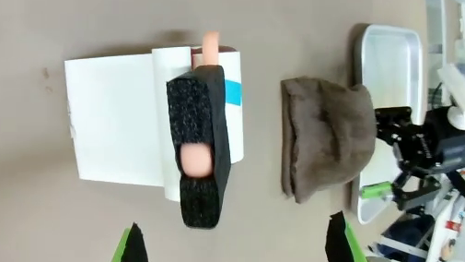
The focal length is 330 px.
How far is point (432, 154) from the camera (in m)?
0.34
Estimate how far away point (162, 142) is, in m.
0.22
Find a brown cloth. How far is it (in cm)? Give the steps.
Location: (329, 117)
Opposite edges: (328, 82), (329, 186)
Size in pixels = √((329 - 328)² + (186 - 82)²) = 104 px
Physical size ≈ 14.3 cm
Depth = focal length · physical size / size in pixels = 330 · 14.3 / 104 = 45.4 cm
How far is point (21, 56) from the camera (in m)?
0.23
